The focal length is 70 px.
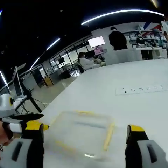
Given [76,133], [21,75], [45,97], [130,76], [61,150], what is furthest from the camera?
[21,75]

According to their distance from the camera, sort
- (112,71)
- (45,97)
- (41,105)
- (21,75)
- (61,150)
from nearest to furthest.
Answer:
(61,150), (112,71), (41,105), (45,97), (21,75)

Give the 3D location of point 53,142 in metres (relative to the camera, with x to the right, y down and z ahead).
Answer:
(-0.115, 0.212, 0.191)

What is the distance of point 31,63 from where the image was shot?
463.7 centimetres

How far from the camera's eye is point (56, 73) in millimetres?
4788

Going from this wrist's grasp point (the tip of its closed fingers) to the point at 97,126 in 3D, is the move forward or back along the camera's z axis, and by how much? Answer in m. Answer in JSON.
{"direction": "forward", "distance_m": 0.090}

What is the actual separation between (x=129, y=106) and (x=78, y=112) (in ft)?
0.71

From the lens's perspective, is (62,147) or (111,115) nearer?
(62,147)

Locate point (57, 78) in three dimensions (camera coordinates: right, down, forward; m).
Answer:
(-1.817, -0.366, 4.841)

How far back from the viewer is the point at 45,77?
4.62m

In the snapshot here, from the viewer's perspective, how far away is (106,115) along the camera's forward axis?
0.24 metres

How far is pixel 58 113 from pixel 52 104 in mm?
159

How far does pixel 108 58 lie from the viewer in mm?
858

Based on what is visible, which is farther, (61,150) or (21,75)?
(21,75)

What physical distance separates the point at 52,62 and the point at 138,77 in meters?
6.04

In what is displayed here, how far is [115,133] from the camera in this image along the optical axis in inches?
6.34

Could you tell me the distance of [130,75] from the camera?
1.441ft

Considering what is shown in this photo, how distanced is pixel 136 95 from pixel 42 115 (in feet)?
1.27

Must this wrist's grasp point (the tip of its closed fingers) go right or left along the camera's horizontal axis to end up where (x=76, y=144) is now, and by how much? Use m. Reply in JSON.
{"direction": "left", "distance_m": 0.036}

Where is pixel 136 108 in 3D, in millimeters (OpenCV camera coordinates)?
(188, 84, 202)

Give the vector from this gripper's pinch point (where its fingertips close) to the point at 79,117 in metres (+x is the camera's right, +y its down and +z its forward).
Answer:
(-0.029, 0.073, 0.158)

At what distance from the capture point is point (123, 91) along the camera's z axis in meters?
0.32

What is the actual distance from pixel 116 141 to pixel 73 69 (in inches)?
202.38

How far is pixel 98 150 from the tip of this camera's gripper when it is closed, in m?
0.11

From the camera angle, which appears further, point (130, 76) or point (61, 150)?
point (130, 76)

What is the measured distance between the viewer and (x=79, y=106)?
0.35 metres

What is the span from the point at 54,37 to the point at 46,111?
429.0 cm
